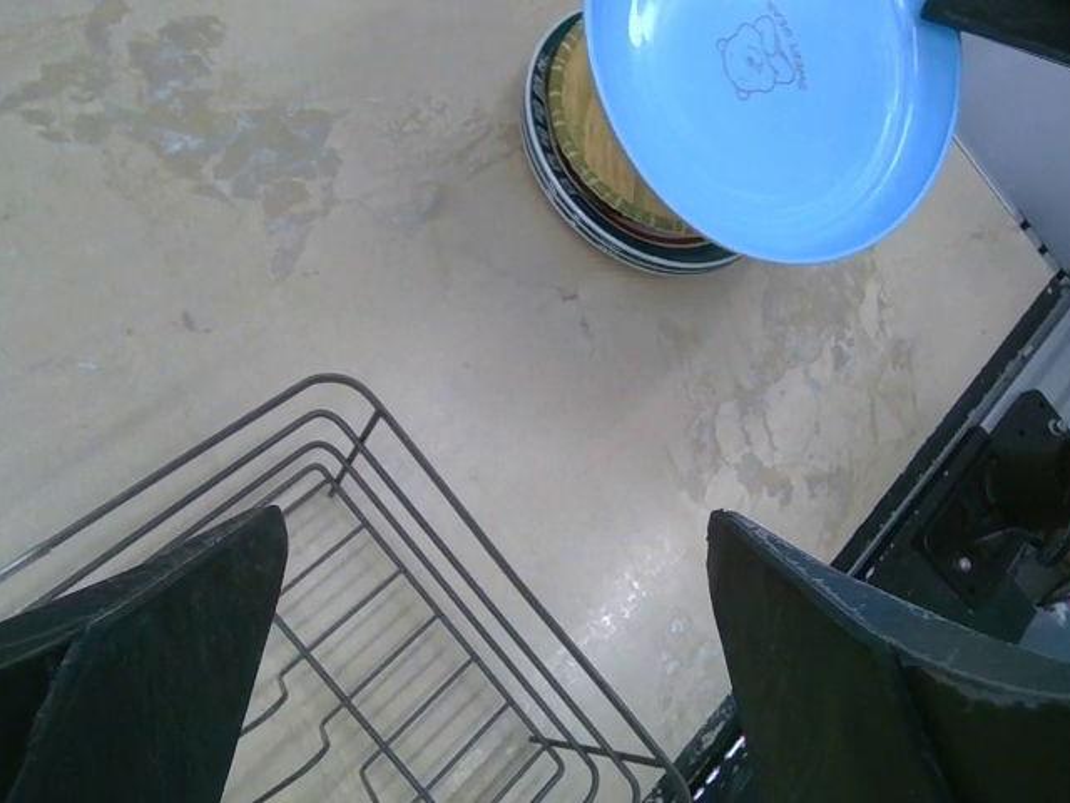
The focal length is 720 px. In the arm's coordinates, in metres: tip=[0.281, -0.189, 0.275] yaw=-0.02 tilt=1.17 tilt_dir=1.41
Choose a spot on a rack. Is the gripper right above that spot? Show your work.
Rack: pixel (433, 698)
Spot straight below the gripper: (360, 590)
Gap right in the image ≈ 0.041 m
Gap up in the image ≈ -0.055 m
Image right, in the arm's axes = (cos(yaw), sin(yaw)) = (cos(-0.02), sin(-0.02)) = (1.000, -0.020)
Image up, in the arm's axes = (-sin(yaw), cos(yaw)) = (0.020, 1.000)
Move = gap right × image right + gap up × image up = 0.041 × (1.000, -0.020) + (-0.055) × (0.020, 1.000) = (0.040, -0.056) m
New position = tip + move = (0.281, -0.189) + (0.040, -0.056) = (0.321, -0.245) m
Distance to move = √(0.040² + (-0.056)²) = 0.069 m
Lined up (within 0.02 m)? 0.069 ≥ 0.02, so no
